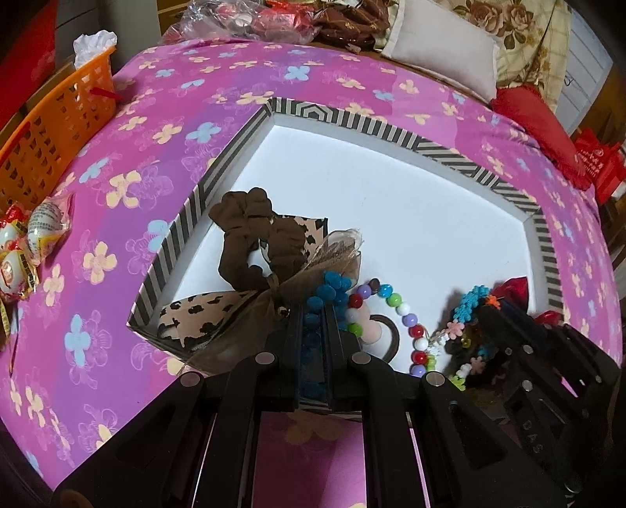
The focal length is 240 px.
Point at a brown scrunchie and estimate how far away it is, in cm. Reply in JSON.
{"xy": [244, 215], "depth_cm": 15.0}
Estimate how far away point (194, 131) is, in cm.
21.8
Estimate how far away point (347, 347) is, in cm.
8.8
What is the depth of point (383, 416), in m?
0.052
